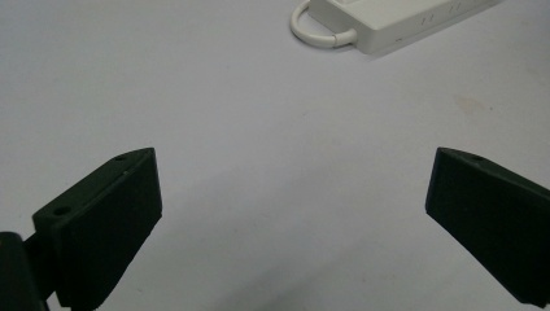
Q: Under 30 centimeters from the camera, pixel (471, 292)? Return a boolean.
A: True
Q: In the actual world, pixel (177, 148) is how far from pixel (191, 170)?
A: 2.0 centimeters
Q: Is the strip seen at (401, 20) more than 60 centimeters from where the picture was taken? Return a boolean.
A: False
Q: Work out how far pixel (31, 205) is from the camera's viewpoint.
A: 15.6 centimeters
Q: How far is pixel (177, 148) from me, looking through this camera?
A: 18.2 centimeters
